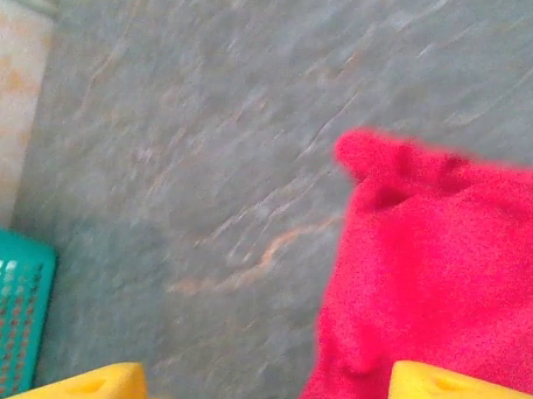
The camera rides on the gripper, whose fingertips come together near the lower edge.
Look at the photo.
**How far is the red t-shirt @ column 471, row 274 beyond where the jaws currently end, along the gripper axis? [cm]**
7.8

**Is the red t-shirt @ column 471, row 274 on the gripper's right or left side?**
right

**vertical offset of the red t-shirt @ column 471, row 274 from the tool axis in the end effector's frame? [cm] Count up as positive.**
-2.6

